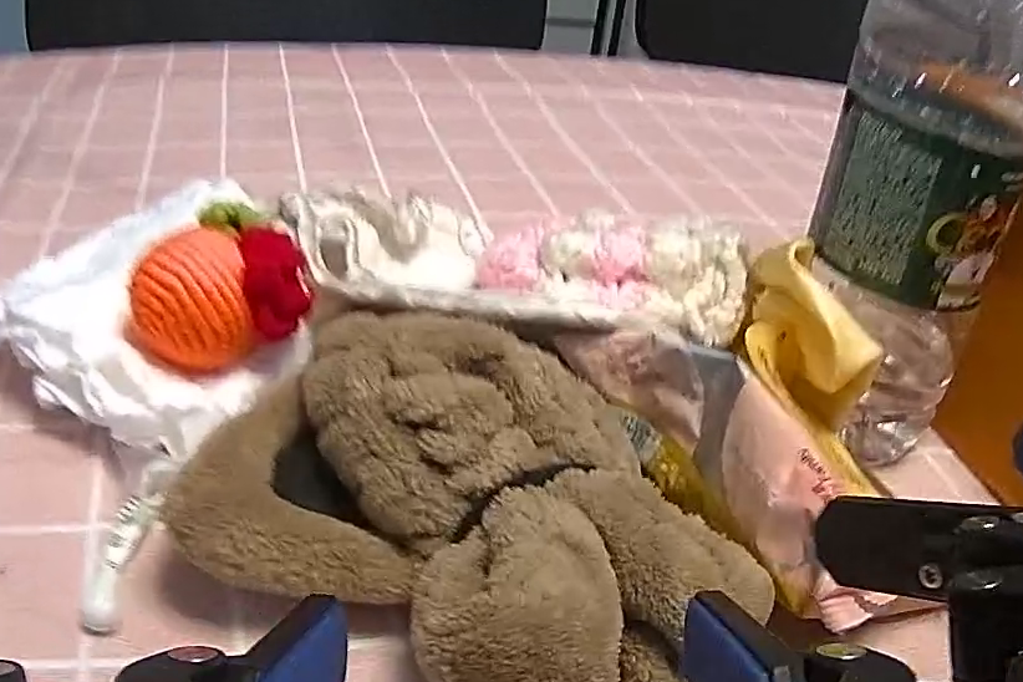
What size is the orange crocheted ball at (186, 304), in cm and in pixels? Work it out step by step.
True span ≈ 4.1 cm
Edge pixels: (177, 232), (196, 372)
Apparent span = √((196 - 177)² + (372 - 232)²) = 141 px
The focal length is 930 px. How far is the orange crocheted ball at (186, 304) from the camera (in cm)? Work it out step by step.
Distance = focal length × true span / apparent span = 930 × 4.1 / 141 = 27.0 cm
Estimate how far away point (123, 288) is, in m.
0.274
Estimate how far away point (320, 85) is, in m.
0.549
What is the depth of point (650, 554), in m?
0.191
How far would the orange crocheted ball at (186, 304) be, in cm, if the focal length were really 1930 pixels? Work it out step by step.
Distance = focal length × true span / apparent span = 1930 × 4.1 / 141 = 56.1 cm
